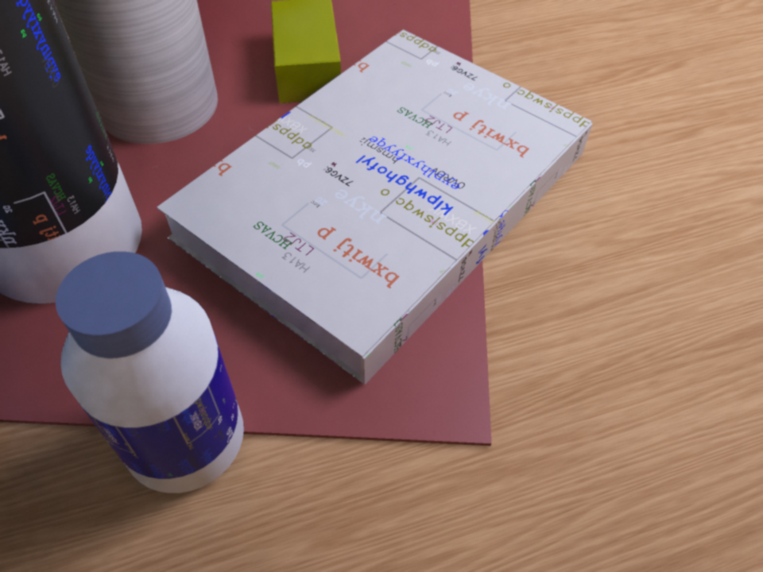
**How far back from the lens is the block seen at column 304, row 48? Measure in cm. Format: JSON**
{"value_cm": 39}

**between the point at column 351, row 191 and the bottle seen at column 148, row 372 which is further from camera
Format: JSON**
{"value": "point at column 351, row 191"}

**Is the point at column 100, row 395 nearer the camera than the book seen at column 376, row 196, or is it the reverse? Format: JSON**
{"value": "point at column 100, row 395"}

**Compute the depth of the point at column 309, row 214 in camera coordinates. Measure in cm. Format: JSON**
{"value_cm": 32}

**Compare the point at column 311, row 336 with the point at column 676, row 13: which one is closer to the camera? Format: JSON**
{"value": "point at column 311, row 336"}

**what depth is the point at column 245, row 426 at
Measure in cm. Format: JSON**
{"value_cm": 29}

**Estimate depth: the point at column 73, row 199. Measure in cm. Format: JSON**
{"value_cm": 29}

